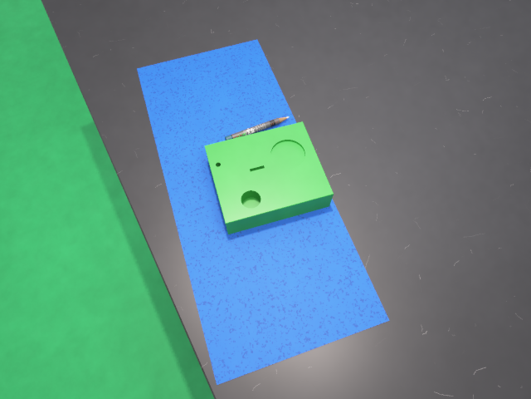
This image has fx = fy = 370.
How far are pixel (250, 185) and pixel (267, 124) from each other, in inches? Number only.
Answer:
5.2
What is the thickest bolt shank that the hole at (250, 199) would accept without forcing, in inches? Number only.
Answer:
1.1
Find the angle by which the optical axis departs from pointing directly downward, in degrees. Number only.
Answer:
27
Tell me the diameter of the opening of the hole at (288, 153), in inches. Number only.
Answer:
1.9
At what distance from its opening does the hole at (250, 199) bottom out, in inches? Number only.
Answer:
0.8
